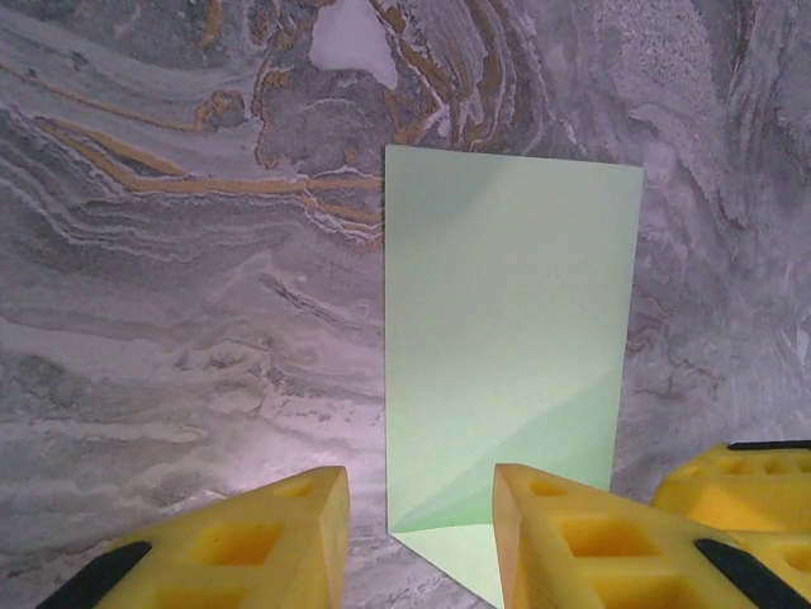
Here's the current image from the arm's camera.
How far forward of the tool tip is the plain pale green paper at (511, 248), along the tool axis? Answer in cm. 6.8 cm
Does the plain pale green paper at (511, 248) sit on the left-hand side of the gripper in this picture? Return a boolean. false
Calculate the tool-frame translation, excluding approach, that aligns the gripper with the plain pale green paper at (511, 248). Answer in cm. 2.7 cm to the right, then 2.5 cm up
